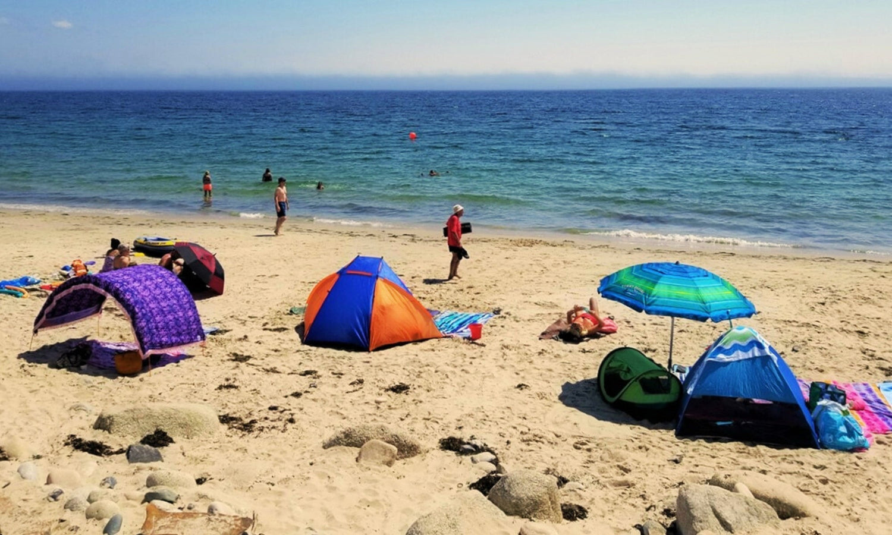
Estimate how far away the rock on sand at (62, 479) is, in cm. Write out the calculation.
Endpoints: (47, 475), (82, 481)
Real size ~ 33.4 cm
Size in the image = sqrt((82 - 47)**2 + (481 - 475)**2) = 36 px
Focal length ~ 710 px
Depth = focal length * real size / size in the image = 710 * 33.4 / 36 = 658.7 cm
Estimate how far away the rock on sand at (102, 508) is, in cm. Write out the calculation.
Endpoints: (84, 512), (119, 508)
Real size ~ 28.6 cm
Size in the image = sqrt((119 - 84)**2 + (512 - 508)**2) = 35 px
Depth = focal length * real size / size in the image = 710 * 28.6 / 35 = 580.2 cm
